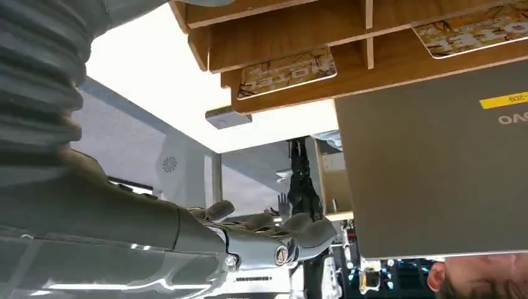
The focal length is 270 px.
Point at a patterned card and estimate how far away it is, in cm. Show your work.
Pixel: (297, 70)
Opposite edges: (240, 84), (333, 61)
Apparent size = √((333 - 240)² + (84 - 61)²) = 96 px
Physical size ≈ 5.2 cm
Distance from the camera = focal length · physical size / apparent size = 270 · 5.2 / 96 = 14.6 cm
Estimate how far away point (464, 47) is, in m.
0.121
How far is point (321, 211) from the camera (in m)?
2.341
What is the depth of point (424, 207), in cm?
23.8
